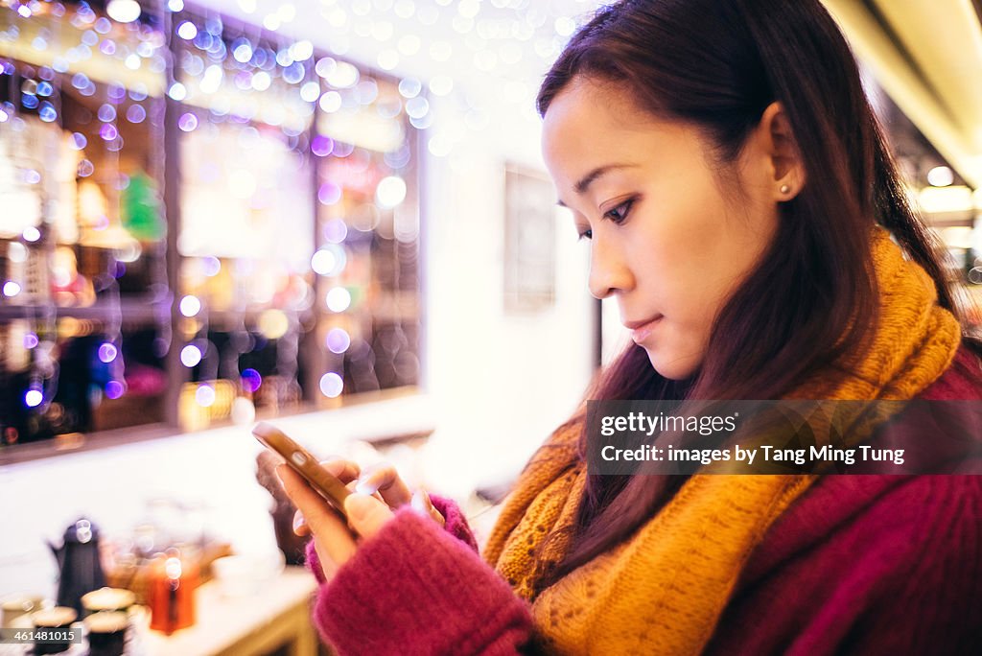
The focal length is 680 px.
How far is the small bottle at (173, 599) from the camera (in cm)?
127.4
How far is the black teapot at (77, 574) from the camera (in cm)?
122.8
